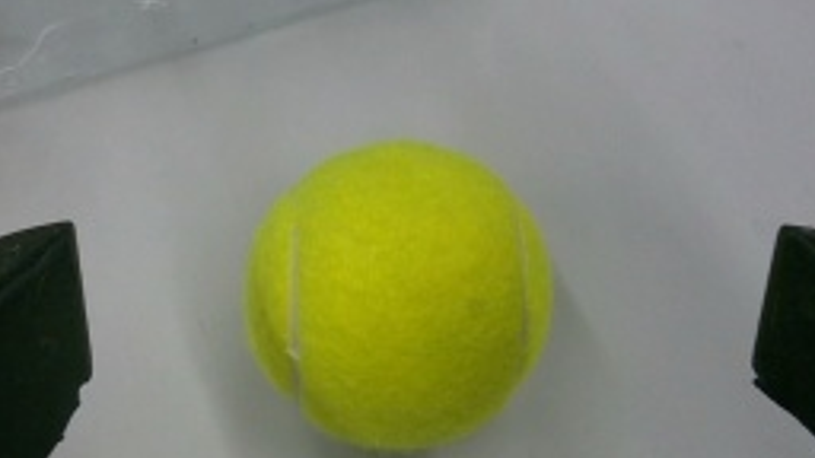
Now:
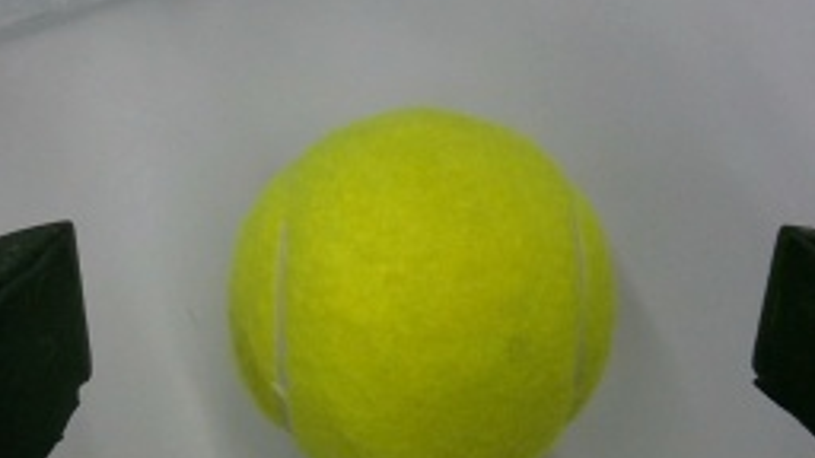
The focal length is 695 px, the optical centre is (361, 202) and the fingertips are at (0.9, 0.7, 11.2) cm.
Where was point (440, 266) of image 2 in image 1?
[418, 245]
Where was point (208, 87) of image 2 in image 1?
[212, 135]
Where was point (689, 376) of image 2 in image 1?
[622, 362]
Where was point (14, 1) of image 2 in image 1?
[48, 64]
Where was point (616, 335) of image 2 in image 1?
[551, 308]
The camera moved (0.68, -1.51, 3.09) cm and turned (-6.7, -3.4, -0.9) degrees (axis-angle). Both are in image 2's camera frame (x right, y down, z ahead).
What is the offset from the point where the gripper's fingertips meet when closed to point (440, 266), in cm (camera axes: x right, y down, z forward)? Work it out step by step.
Match in image 1: (418, 245)
Lens distortion: small
Without the rotation = (418, 245) rotated by (6.7, 3.4, 0.9) degrees = (460, 165)
Shift in y = 165 - 266 = -101 px
Pixels from centre = 165 - 202 = -37 px
Depth = (focal length × move down - pixels from centre × move ahead) / shift = (695 × (-1.51) - (-37) × 3.09) / (-101) = (-1049.45 - (-114.33)) / (-101) = -935.12 / (-101) = 9.3 cm
Right of the camera = (x - centre x) × depth / focal length = (440 - 361) × 9.3 / 695 = 1.1 cm
Down from the camera = (y - centre y) × depth / focal length = (266 - 202) × 9.3 / 695 = 0.9 cm
From the fingertips = (right, down, depth) - fingertips = (1.1, 0.9, 9.3) - (0.9, 0.7, 11.2) = (0.2, 0.2, -1.9) cm
Would the fingertips close on that exact spot? yes
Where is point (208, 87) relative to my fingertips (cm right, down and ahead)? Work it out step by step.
Match in image 1: (212, 135)
Lens distortion: small
Without the rotation = (212, 135) rotated by (6.7, 3.4, 0.9) degrees = (254, 51)
Shift in x = 254 - 208 = 46 px
Pixels from centre = 254 - 361 = -107 px
Depth = (focal length × move right - pixels from centre × move ahead) / shift = (695 × 0.68 - (-107) × 3.09) / 46 = (472.6 - (-330.63)) / 46 = 803.23 / 46 = 17.5 cm
Right of the camera = (x - centre x) × depth / focal length = (208 - 361) × 17.5 / 695 = -3.9 cm
Down from the camera = (y - centre y) × depth / focal length = (87 - 202) × 17.5 / 695 = -2.9 cm
From the fingertips = (right, down, depth) - fingertips = (-3.9, -2.9, 17.5) - (0.9, 0.7, 11.2) = (-4.8, -3.6, 6.3) cm
Would the fingertips close on that exact spot? no
